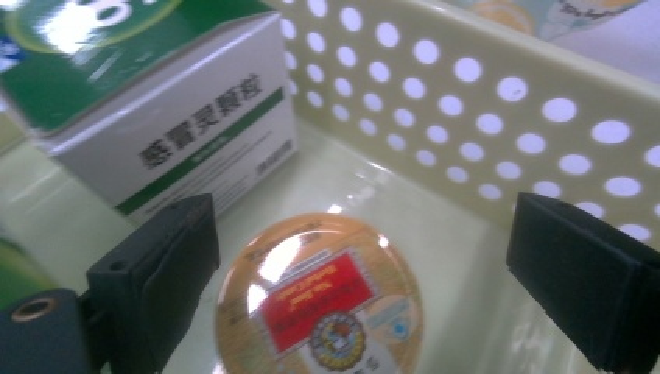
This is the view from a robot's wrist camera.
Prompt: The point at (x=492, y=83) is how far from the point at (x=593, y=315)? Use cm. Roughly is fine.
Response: 7

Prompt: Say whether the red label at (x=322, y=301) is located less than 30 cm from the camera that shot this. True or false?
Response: true

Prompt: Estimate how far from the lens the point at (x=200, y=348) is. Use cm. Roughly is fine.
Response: 13

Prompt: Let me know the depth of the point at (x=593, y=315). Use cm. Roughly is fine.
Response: 7

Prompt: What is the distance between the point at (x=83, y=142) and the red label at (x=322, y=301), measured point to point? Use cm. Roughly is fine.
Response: 8

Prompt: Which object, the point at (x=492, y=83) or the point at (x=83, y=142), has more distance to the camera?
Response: point at (x=492, y=83)

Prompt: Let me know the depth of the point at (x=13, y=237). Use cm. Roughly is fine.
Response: 15

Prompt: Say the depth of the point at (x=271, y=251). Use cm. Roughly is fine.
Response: 12

